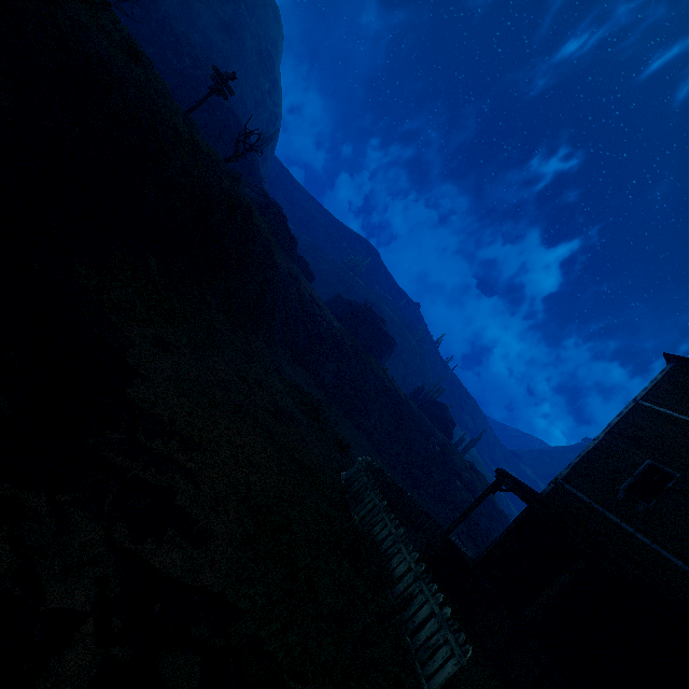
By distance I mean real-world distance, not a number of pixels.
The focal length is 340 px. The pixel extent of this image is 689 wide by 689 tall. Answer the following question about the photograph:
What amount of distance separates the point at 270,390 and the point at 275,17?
240ft

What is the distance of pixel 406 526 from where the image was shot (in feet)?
46.2

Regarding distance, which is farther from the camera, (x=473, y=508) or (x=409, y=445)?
(x=409, y=445)

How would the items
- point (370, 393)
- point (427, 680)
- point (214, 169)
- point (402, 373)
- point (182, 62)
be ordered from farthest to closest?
point (402, 373)
point (182, 62)
point (370, 393)
point (214, 169)
point (427, 680)

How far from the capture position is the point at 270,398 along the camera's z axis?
38.5 ft

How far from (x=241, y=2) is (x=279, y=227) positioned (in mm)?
43617

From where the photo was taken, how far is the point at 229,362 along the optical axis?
10.9 m

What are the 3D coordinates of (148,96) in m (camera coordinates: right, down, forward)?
(-6.31, -7.97, 11.07)

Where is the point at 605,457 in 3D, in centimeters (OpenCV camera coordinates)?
(876, 377, 1155)

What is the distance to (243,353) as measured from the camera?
13.1 meters

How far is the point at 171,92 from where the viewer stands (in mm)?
30766

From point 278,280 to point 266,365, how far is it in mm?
6714

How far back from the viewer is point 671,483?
9.91m

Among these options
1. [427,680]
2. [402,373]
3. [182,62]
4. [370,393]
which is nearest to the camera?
[427,680]

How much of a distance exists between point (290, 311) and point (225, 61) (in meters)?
37.3

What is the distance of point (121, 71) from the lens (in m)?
9.95

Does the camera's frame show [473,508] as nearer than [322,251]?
Yes

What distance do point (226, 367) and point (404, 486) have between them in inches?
758

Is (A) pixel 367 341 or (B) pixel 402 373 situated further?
(B) pixel 402 373

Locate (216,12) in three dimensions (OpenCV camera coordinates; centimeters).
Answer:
(-1561, -4064, 4216)

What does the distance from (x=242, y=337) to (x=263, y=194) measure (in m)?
23.8

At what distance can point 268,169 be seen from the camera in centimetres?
6588

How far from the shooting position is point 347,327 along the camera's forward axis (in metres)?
41.0
